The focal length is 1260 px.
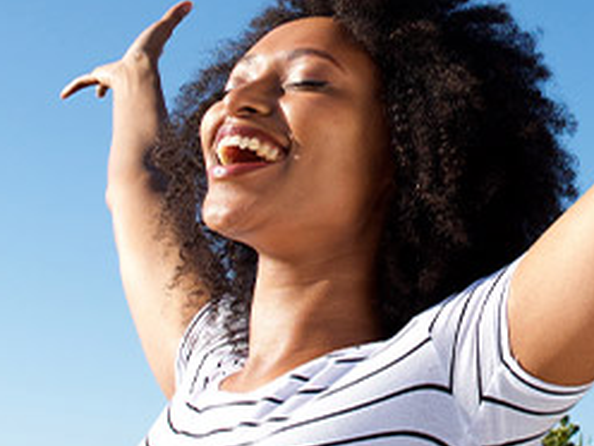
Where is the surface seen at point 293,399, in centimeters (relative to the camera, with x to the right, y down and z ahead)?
(0, 25, 183)

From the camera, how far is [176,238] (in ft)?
9.36

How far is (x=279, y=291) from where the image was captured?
2.23 m

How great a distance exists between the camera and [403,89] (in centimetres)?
225

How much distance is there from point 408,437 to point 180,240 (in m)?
1.27

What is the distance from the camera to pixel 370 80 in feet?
7.39

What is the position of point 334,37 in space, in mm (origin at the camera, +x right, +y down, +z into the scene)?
(67, -336, 2276)

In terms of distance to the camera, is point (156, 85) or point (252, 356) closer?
point (252, 356)

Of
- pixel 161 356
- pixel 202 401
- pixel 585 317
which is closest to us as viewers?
pixel 585 317

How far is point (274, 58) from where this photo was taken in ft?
7.31

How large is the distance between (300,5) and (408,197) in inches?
22.7

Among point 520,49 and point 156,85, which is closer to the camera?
point 520,49

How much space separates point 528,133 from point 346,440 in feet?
2.73

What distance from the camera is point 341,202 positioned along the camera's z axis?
214 cm

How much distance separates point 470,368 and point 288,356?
54cm

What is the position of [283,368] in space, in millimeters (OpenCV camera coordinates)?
(-19, 235, 2083)

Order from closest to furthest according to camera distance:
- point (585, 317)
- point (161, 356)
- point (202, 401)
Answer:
point (585, 317) < point (202, 401) < point (161, 356)

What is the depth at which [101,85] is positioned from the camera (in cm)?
339

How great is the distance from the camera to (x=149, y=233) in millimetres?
2909

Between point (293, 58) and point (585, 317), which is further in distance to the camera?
point (293, 58)

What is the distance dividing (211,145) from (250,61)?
17cm

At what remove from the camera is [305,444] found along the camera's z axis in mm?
1684

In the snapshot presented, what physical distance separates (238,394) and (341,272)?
30 centimetres
